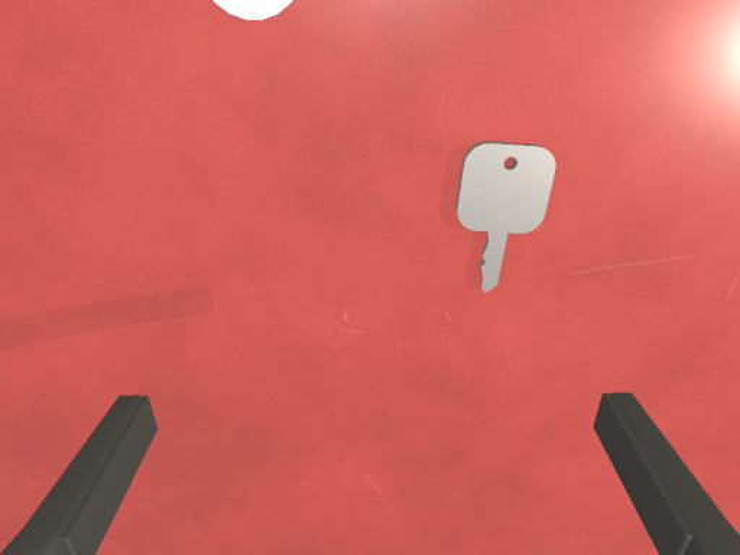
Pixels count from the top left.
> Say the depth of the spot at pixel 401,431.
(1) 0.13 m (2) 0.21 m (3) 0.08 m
(2)
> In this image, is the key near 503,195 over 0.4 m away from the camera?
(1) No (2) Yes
(1)
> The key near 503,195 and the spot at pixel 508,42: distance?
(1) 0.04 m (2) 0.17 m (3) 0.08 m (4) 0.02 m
(1)
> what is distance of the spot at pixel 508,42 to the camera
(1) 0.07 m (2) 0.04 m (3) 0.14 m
(3)
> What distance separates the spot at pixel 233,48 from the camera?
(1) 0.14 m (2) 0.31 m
(1)
